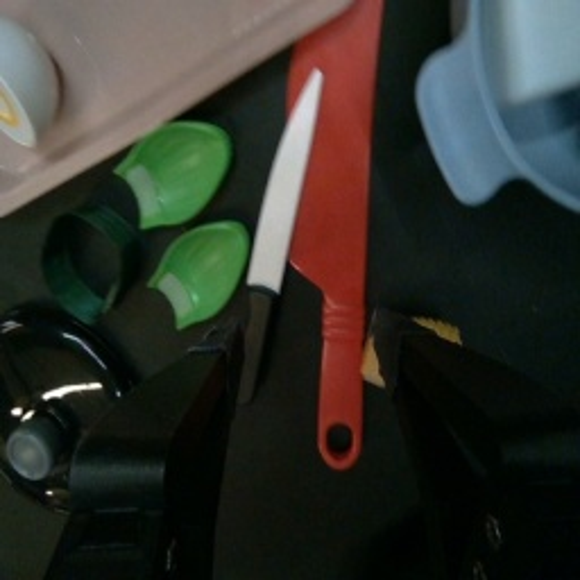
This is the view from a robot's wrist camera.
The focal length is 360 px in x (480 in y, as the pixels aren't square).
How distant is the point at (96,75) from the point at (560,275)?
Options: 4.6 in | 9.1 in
9.1 in
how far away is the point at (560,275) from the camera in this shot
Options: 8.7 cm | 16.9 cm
16.9 cm
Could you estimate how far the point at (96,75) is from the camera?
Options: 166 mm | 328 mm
166 mm
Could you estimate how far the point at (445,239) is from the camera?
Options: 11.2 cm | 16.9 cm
16.9 cm
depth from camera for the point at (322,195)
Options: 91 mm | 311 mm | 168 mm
168 mm
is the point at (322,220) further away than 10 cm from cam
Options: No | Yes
Yes
